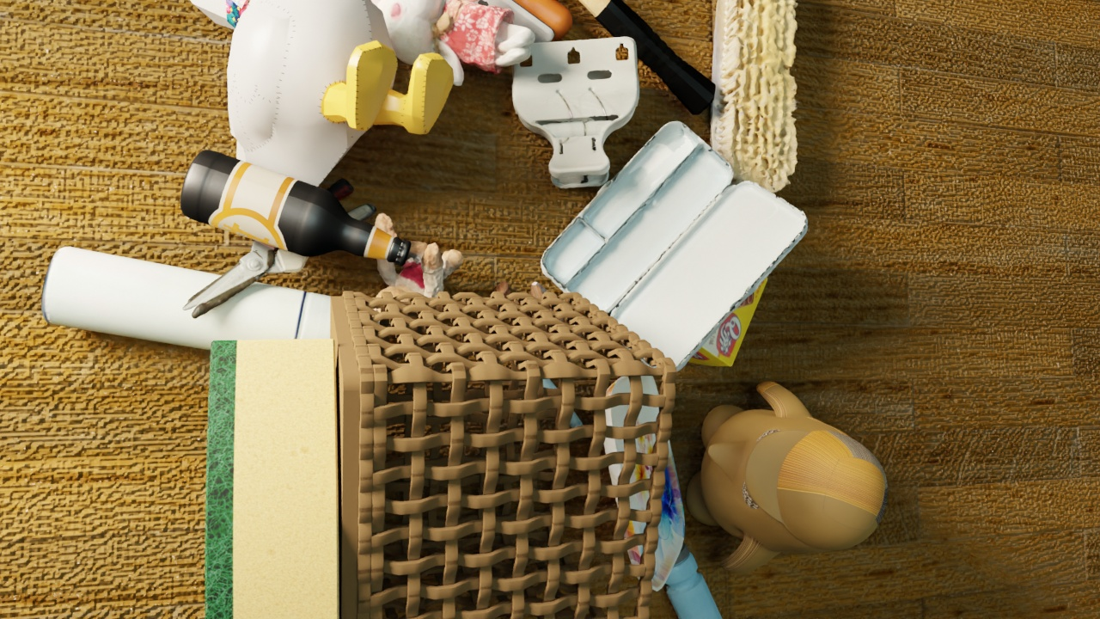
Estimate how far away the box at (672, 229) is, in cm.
76.6
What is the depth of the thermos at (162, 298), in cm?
67.0
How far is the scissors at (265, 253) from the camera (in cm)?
68.5
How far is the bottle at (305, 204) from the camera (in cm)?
65.9
